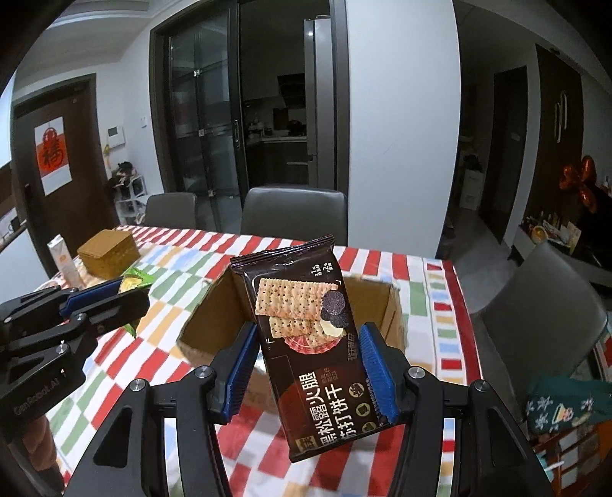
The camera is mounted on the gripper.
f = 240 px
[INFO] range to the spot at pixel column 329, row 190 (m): 0.75
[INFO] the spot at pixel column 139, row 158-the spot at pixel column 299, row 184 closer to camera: spot at pixel column 139, row 158
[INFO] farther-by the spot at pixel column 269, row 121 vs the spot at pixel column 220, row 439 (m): 2.99
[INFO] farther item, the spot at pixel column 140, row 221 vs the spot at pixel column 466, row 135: spot at pixel column 466, row 135
